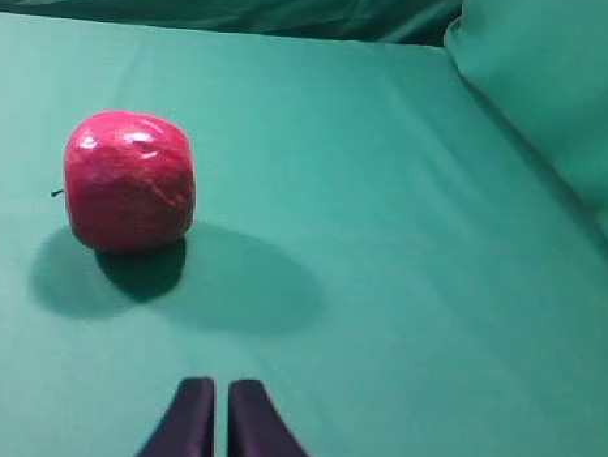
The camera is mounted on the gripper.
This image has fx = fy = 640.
Ignore everything else; how wide is the glossy pinkish-red apple at 131,179? 0.068 metres
Let me know the depth of the glossy pinkish-red apple at 131,179. 0.325 metres
